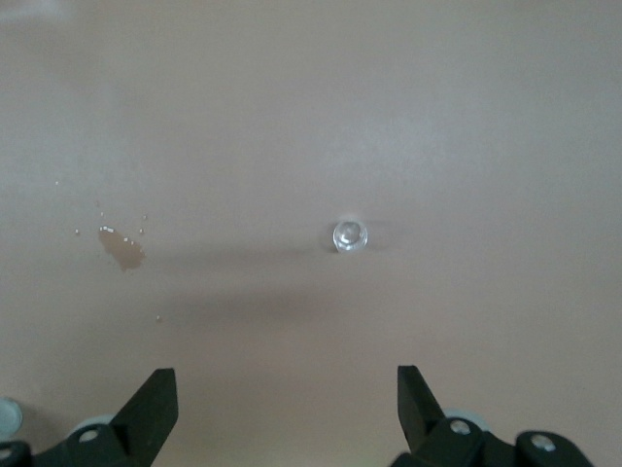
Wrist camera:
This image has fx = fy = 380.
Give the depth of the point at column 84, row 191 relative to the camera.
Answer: Roughly 62.9 centimetres
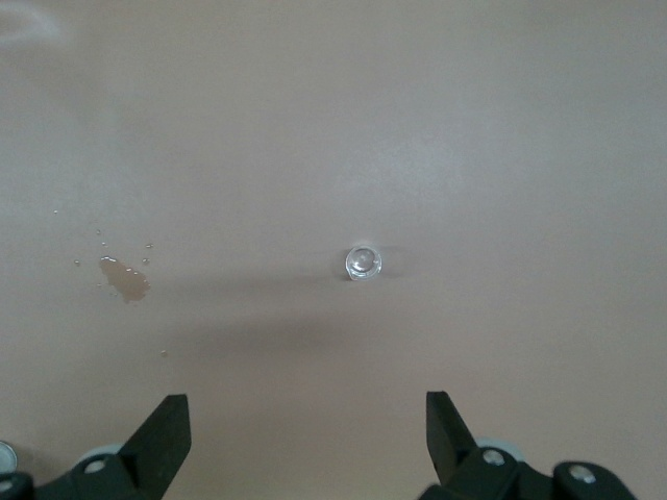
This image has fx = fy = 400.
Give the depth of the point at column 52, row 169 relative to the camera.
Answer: Roughly 63.6 centimetres
